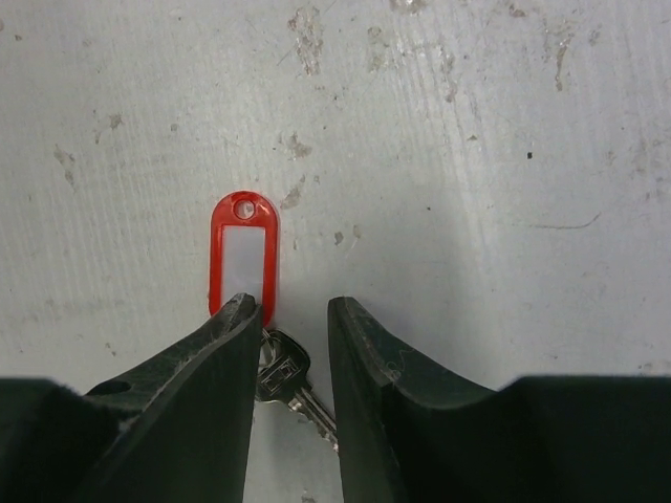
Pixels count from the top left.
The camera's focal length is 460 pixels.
(1) what depth is point (457, 206) at
Roughly is fine.
Solution: I'd say 6 inches.
(2) what depth is point (237, 90) at
Roughly is fine.
Solution: I'd say 6 inches.
(3) what depth is point (555, 150) at
Roughly is fine.
Solution: I'd say 5 inches.
(4) what depth is point (366, 217) at
Roughly is fine.
Solution: I'd say 6 inches.
(5) what depth is point (478, 176) at
Roughly is fine.
Solution: I'd say 6 inches.
(6) what depth is point (492, 196) at
Roughly is fine.
Solution: I'd say 6 inches.
